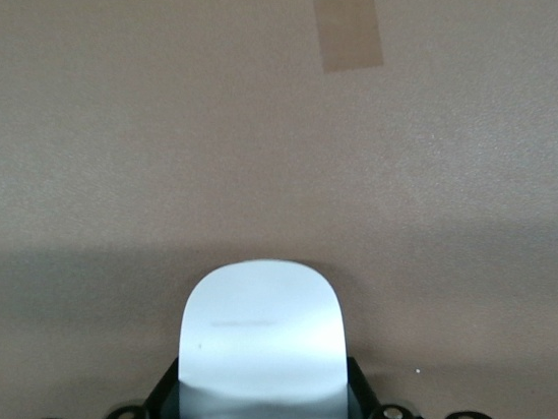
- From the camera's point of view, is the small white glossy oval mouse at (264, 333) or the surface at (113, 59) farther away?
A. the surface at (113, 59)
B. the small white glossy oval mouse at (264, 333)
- A. the surface at (113, 59)
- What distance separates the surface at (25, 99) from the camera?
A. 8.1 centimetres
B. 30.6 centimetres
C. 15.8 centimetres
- C. 15.8 centimetres
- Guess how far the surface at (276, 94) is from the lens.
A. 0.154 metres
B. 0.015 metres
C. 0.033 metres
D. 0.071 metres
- A. 0.154 metres
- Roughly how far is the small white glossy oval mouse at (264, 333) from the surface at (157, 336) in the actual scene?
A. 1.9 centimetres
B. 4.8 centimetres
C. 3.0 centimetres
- B. 4.8 centimetres
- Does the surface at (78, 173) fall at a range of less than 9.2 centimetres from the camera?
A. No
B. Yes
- A. No
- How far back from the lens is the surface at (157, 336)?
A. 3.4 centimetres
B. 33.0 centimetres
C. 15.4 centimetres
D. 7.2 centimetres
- C. 15.4 centimetres
